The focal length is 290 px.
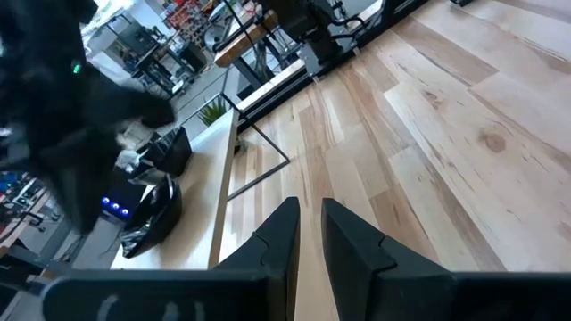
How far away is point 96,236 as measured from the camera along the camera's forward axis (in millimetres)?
3102

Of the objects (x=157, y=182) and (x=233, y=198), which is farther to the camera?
(x=233, y=198)

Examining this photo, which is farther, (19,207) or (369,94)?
(19,207)

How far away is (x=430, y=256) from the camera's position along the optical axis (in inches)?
11.32

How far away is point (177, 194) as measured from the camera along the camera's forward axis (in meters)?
0.34

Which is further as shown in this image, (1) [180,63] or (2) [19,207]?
(1) [180,63]

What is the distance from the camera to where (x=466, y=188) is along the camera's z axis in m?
0.31

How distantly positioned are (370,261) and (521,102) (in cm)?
38.0

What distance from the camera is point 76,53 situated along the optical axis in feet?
0.78

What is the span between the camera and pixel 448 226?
0.29m

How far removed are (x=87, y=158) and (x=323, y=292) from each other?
0.28 metres

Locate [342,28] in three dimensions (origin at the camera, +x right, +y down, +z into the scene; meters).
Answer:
(0.135, -0.332, 0.708)

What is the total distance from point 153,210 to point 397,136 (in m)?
0.34

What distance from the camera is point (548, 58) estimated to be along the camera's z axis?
346mm

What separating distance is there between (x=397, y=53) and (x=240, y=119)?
41.8cm

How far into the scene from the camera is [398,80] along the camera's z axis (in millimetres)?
501

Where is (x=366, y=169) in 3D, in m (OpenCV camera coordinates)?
(0.113, 0.010, 0.416)

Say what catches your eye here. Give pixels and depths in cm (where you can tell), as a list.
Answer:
- shelf (168,149): 41.8 cm
- small green plant (214,112)
